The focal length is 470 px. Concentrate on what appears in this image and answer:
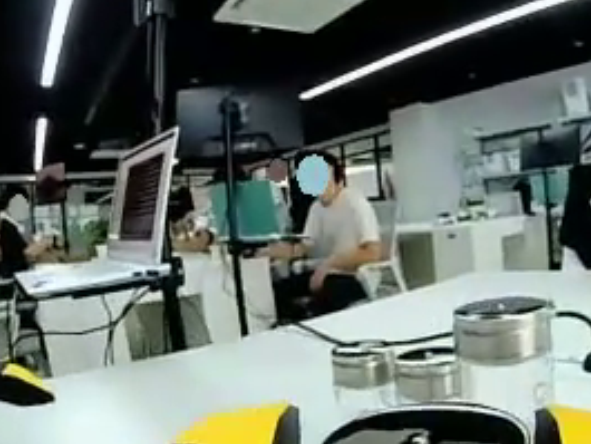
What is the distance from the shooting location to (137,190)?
0.947 meters

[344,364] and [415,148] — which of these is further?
[415,148]

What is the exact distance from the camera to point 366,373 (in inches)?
11.77

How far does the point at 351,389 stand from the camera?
30.2 centimetres

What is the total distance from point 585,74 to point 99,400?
5.740 m

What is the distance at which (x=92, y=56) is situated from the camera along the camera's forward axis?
422.5 centimetres

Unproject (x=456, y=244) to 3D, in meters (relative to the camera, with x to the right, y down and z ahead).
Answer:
(1.215, 0.177, 3.424)

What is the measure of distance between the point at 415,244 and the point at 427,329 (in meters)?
3.160

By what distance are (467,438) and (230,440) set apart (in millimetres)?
55

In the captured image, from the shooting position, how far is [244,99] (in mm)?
2233

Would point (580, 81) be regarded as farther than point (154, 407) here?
Yes

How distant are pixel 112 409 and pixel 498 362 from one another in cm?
42.0

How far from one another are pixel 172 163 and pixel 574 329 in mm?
697

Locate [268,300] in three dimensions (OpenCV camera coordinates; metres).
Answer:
(-0.148, 0.401, 2.419)

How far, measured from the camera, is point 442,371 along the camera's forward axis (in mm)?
260

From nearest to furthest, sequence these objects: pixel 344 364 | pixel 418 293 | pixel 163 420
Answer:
1. pixel 344 364
2. pixel 163 420
3. pixel 418 293

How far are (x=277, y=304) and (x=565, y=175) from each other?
9.021 ft

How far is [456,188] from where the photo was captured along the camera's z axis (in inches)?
205.41

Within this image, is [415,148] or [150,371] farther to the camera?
[415,148]

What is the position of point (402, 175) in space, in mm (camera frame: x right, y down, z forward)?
(1254, -554, 5404)

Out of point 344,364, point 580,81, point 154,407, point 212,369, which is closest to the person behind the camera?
point 344,364

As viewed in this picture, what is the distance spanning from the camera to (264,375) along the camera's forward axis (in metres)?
0.559

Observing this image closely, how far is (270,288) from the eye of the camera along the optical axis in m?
2.433
